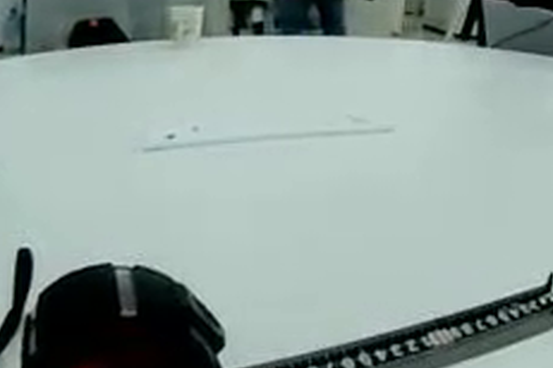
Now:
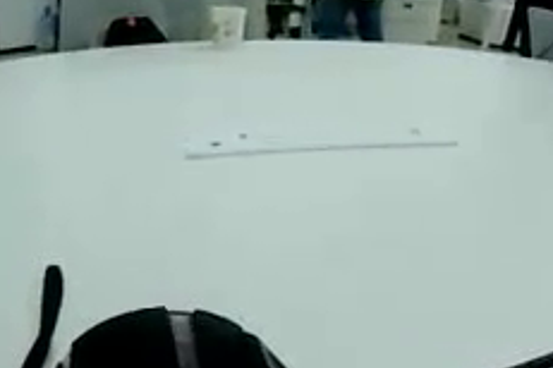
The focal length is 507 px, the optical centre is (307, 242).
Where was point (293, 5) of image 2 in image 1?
[256, 1]
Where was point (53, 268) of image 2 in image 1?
[24, 251]
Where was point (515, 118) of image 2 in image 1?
[461, 105]
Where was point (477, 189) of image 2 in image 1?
[414, 171]
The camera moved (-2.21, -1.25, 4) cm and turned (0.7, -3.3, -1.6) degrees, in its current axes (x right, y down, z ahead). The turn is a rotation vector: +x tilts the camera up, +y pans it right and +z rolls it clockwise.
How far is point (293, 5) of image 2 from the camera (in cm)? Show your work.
Match in image 1: (256, 1)
Lens distortion: too large to triangulate
Estimated depth ≈ 327.6 cm
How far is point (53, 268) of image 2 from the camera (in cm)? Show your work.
Match in image 1: (24, 251)
Lens distortion: too large to triangulate
Estimated depth ≈ 30.9 cm
